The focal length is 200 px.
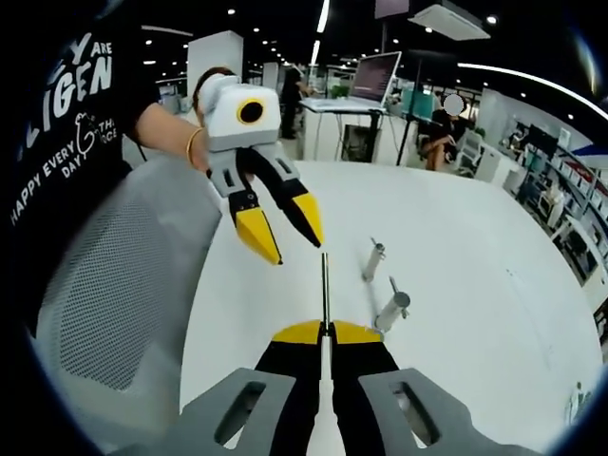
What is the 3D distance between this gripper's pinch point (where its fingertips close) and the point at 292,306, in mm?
116

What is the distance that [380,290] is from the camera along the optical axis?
25.8cm

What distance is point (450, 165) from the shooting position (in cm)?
185.0

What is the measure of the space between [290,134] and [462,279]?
3.719 metres

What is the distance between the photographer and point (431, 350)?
0.617ft

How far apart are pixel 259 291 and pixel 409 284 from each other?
0.691 ft

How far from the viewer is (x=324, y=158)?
2003 millimetres

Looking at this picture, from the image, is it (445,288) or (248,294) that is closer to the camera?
(248,294)

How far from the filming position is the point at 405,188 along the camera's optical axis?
1.636ft

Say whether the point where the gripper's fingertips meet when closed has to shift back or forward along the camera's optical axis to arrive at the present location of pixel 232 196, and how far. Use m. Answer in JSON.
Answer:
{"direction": "forward", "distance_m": 0.028}

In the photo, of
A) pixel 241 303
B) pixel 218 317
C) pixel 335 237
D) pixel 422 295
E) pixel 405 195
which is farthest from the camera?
pixel 405 195

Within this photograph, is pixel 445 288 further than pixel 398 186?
No

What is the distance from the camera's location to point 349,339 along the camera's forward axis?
86mm

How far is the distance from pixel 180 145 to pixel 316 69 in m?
4.975

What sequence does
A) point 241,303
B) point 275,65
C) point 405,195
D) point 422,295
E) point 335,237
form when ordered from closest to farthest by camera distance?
point 241,303
point 422,295
point 335,237
point 405,195
point 275,65

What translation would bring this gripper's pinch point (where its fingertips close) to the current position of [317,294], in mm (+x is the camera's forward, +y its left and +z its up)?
(123, 3, -18)

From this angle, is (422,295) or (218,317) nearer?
(218,317)

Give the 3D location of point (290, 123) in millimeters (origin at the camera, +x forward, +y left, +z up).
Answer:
(3264, 481, 1959)

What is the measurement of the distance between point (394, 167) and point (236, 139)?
1.857 ft

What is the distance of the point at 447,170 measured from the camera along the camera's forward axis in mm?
1887

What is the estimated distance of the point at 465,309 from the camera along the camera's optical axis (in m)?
0.229

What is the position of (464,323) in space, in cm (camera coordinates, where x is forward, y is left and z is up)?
(21.2, -21.3, -13.2)

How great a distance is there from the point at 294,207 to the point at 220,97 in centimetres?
12.8

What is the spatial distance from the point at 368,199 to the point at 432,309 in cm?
27.2

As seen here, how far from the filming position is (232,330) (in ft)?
0.655

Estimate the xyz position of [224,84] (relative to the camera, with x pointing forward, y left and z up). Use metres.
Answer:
(0.147, 0.093, 0.149)

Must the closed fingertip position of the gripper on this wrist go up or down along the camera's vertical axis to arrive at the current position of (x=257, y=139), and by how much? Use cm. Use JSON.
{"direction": "up", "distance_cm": 15.8}
